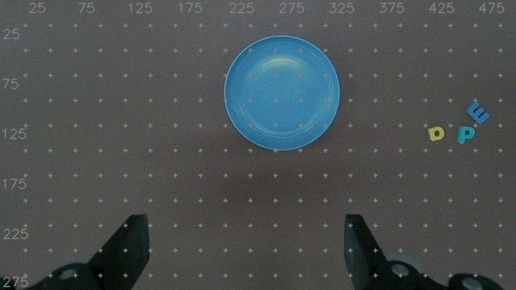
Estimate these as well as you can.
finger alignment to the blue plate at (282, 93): right by 3.4cm and up by 3.0cm
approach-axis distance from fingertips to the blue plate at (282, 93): 42.4cm
